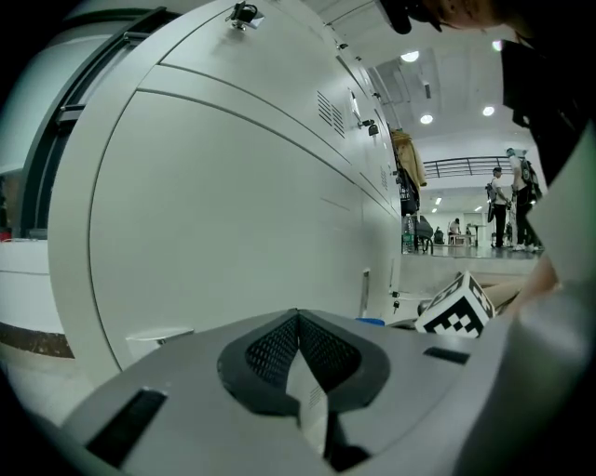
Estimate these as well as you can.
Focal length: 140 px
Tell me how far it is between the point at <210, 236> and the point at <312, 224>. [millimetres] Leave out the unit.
92
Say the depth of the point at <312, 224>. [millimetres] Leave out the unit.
138
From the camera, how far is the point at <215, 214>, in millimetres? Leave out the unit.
77
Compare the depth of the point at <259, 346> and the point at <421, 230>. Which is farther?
point at <421, 230>
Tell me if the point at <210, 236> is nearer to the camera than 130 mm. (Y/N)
Y
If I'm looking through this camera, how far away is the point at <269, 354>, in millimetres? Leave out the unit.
69
